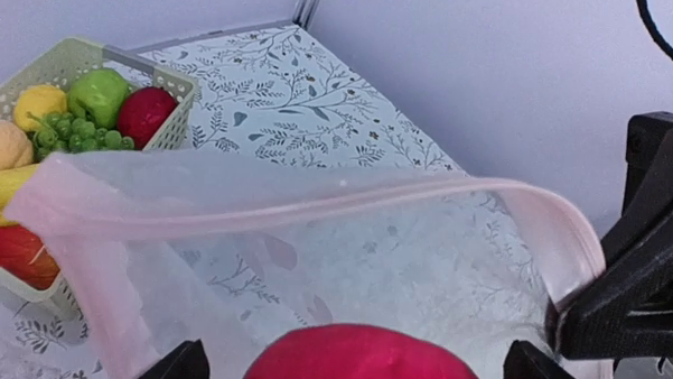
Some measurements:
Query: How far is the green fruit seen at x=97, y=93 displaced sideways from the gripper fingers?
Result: Left 28.5 centimetres
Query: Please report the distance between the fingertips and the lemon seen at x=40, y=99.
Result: 42.7 centimetres
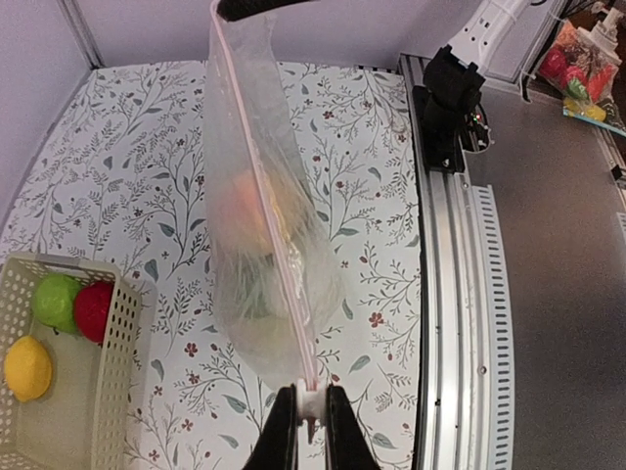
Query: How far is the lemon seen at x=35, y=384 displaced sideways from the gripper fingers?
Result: Left 34.9 centimetres
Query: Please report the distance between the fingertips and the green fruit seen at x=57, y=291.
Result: 38.5 centimetres
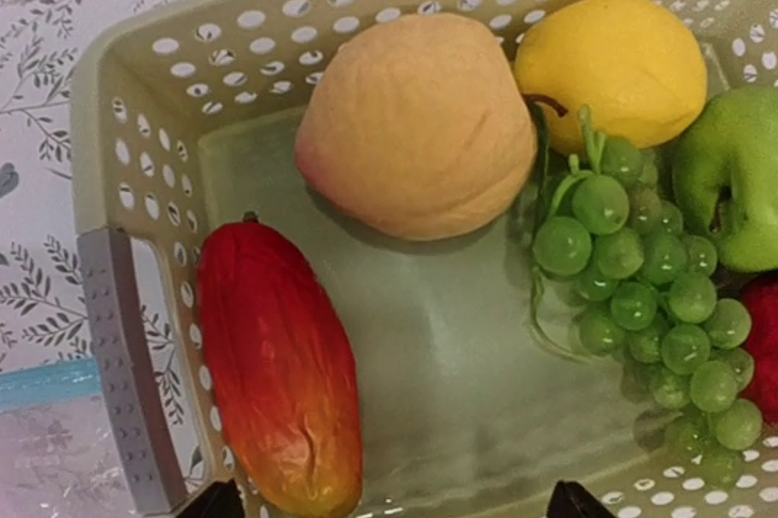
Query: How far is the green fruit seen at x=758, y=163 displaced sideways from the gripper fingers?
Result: Right 13.1 centimetres
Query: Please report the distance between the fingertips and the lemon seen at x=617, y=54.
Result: 15.1 centimetres
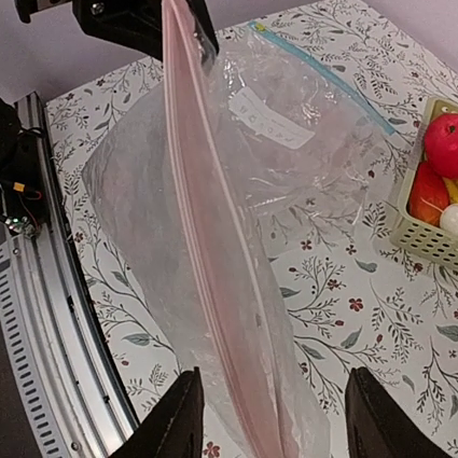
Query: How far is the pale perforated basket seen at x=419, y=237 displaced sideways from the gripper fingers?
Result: Right 16.8 centimetres
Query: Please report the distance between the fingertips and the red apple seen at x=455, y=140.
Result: 35.9 centimetres
